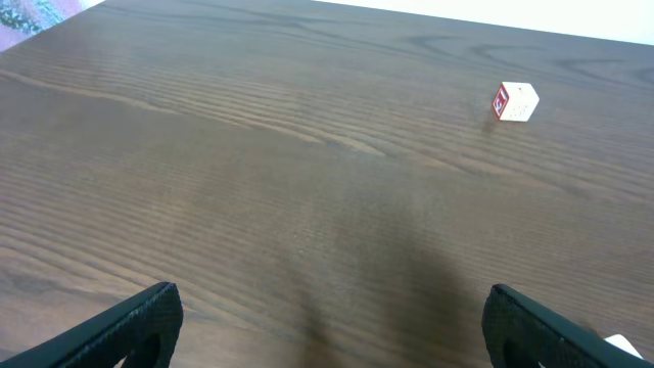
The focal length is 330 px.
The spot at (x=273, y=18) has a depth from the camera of 20.0 inches.
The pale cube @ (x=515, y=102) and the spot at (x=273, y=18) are 14.4 inches apart.
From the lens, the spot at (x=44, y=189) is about 10.7 inches away.
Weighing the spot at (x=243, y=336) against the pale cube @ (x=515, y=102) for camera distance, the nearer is the spot at (x=243, y=336).
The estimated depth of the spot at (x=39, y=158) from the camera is 11.7 inches.
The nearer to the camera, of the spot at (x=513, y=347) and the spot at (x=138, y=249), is the spot at (x=513, y=347).
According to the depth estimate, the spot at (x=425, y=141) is 12.9 inches from the camera.
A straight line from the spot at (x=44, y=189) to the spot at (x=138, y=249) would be 4.4 inches long.
